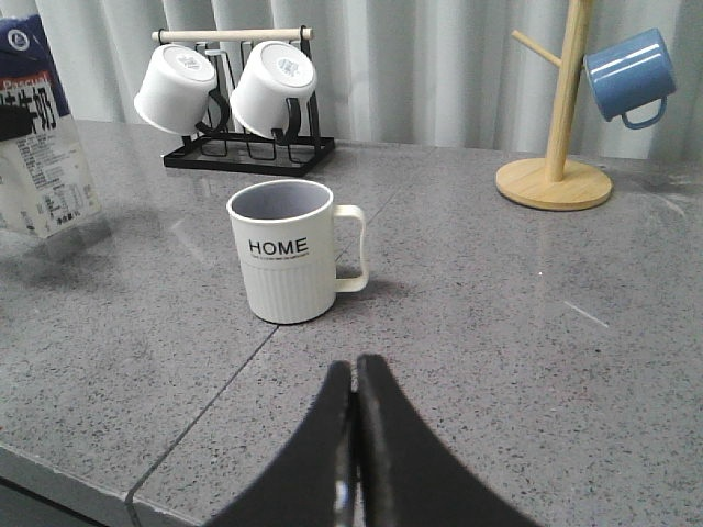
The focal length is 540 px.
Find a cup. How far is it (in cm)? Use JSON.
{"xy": [281, 284], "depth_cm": 41.8}
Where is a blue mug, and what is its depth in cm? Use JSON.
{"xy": [631, 74], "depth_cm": 52.9}
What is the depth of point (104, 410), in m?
0.370
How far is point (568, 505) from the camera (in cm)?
28.9
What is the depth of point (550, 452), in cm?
31.9
